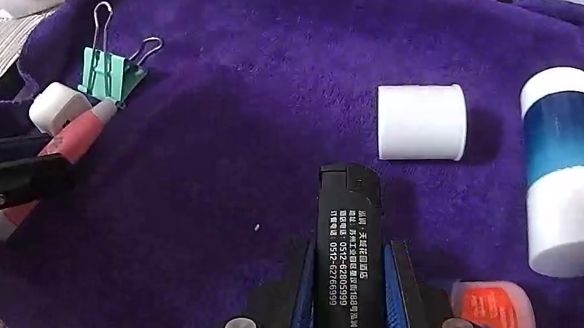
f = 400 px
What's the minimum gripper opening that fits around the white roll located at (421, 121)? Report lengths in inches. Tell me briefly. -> Around 1.3 inches across.
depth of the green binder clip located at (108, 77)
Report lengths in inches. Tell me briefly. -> That's 7.1 inches.
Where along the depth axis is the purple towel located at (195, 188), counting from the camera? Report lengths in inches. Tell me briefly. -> Somewhere near 6.1 inches.
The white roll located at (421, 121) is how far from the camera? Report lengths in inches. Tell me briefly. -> Close to 5.5 inches.
